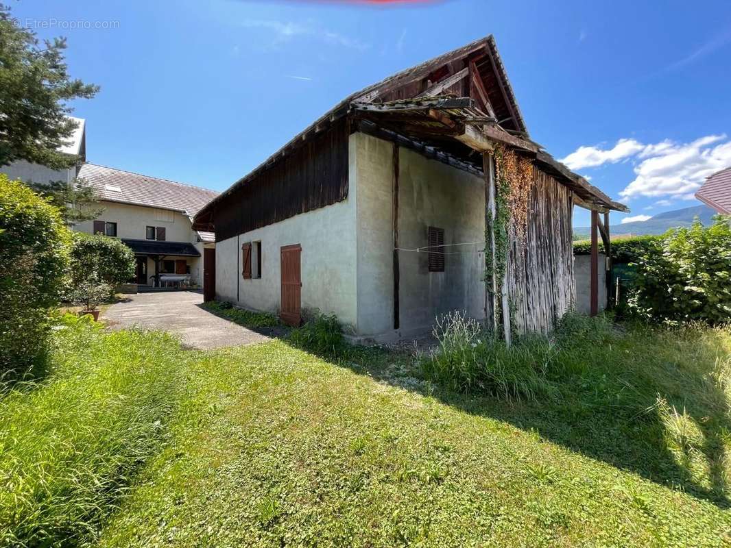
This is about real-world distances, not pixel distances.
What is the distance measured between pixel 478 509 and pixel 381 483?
2.12 ft

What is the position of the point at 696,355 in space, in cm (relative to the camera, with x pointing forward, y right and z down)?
(429, 498, 122)

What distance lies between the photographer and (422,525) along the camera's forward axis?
5.61ft

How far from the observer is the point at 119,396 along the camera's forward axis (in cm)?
276

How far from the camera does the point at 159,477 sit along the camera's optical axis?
211 cm

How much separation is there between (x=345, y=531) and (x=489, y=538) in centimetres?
82

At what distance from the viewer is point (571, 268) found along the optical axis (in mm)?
7430

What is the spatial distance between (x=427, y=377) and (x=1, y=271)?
4.99m

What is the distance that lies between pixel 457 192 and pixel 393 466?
6.96m

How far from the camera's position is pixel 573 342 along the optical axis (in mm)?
5375

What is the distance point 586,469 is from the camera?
2158mm

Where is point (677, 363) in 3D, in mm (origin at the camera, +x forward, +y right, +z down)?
(4051, 4434, 1270)

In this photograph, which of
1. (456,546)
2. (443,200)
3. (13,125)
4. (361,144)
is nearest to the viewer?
(456,546)

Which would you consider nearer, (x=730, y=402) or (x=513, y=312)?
(x=730, y=402)

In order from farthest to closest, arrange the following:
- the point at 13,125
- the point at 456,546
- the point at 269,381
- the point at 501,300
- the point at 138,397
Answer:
the point at 13,125
the point at 501,300
the point at 269,381
the point at 138,397
the point at 456,546

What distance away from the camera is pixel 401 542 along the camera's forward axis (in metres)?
1.61

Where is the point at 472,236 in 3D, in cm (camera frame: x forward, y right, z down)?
(822, 307, -108)

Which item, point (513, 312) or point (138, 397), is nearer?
point (138, 397)

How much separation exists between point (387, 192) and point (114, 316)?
9.32 meters

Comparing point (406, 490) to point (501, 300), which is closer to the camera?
point (406, 490)

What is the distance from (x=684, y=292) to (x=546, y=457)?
22.6 ft

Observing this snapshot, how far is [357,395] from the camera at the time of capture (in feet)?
11.3

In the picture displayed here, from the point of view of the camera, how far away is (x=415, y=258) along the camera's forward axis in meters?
6.47
